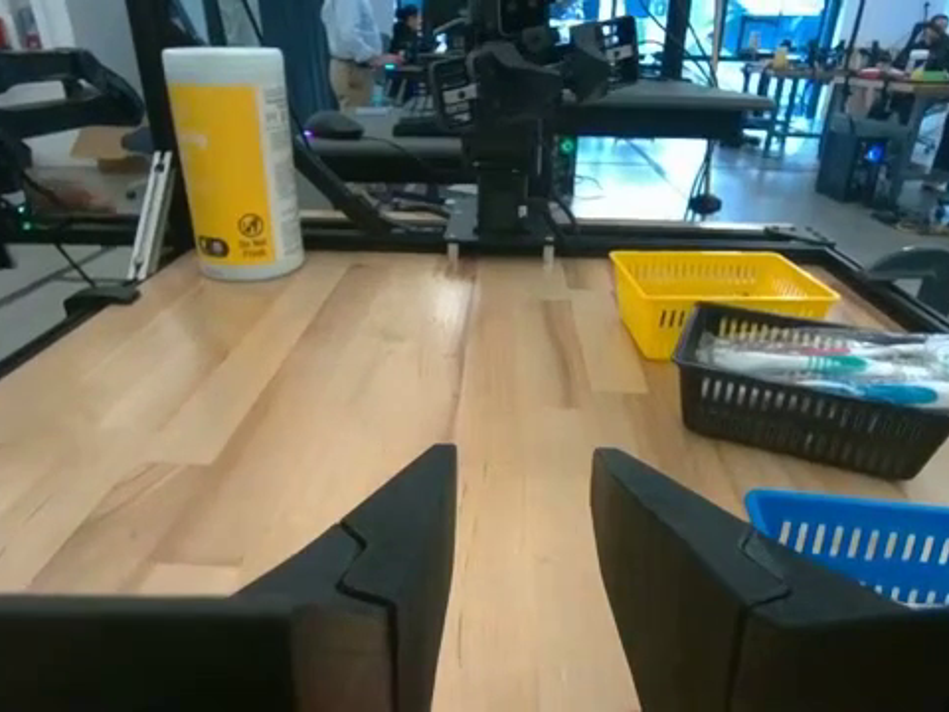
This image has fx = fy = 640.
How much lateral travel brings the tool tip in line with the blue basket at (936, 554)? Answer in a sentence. It comes to 17.9 cm right.
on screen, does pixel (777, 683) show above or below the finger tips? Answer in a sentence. In the image, pixel (777, 683) is below the finger tips.
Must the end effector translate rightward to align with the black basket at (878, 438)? yes
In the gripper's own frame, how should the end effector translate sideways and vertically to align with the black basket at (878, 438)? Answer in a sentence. Move the gripper 21.2 cm right and 10.8 cm down.
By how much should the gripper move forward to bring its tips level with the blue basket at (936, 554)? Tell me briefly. The blue basket at (936, 554): 12.1 cm.
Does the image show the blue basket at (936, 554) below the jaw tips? Yes.
